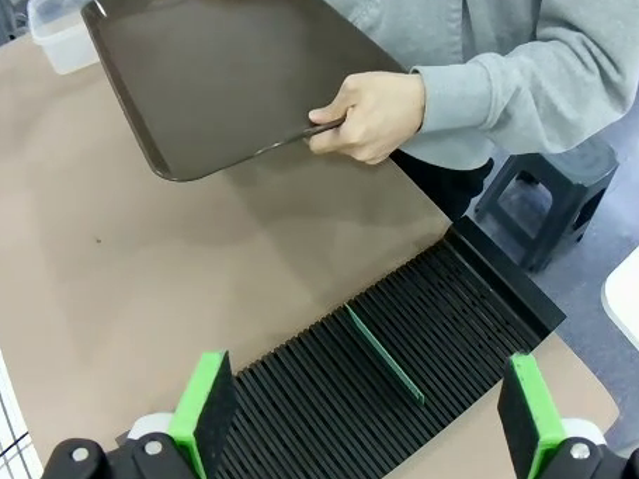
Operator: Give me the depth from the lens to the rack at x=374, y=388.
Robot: 51.4 centimeters
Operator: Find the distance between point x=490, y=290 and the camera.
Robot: 57.4 centimeters
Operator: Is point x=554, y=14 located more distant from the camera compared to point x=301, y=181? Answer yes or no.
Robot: No
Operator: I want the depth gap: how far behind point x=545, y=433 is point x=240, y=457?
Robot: 37.6 centimeters
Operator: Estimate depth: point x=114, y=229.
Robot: 64.0 centimeters
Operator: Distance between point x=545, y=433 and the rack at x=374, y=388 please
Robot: 43.3 centimeters
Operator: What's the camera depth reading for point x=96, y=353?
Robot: 54.7 centimeters
